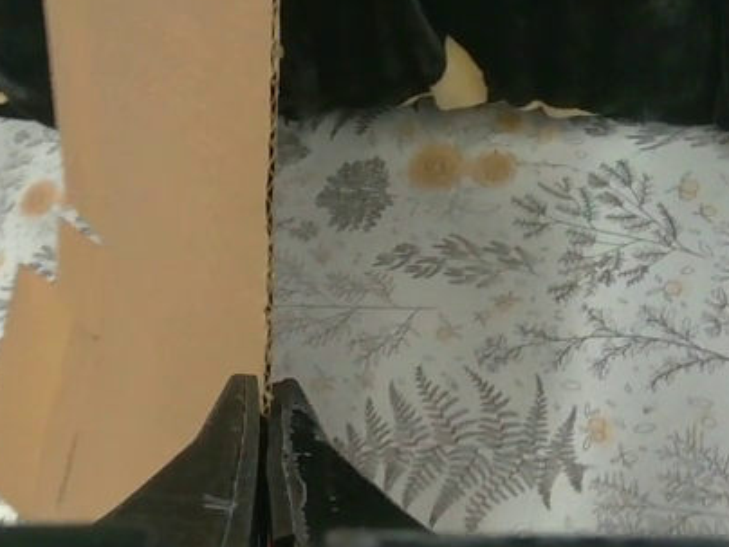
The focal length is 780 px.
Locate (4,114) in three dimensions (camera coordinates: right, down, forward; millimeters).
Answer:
(-355, -157, 736)

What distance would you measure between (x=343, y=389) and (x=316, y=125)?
220 mm

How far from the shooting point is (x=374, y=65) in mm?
468

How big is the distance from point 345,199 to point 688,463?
281mm

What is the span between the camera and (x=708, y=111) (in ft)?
1.61

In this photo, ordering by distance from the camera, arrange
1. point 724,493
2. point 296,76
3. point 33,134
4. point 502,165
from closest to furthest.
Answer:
point 724,493, point 296,76, point 502,165, point 33,134

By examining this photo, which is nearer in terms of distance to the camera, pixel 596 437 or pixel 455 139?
pixel 596 437

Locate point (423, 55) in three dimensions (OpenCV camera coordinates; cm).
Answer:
(3.1, -12.2, 44.7)

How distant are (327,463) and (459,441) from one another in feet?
1.26

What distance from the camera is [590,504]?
436mm

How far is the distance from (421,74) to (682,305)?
0.661ft

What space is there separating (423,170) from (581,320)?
15.7 cm

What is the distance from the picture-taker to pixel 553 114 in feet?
1.73

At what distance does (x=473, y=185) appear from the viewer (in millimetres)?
549

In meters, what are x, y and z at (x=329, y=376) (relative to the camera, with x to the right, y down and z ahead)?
(-0.025, 0.068, 0.514)

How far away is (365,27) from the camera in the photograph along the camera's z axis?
1.450 ft

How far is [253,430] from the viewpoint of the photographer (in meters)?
0.11

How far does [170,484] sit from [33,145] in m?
0.70

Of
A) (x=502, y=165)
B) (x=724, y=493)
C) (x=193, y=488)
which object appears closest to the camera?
(x=193, y=488)

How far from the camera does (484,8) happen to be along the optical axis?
1.390 feet

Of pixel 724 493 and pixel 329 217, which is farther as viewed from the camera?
pixel 329 217

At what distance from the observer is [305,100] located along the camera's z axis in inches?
20.59

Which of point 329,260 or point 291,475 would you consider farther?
point 329,260
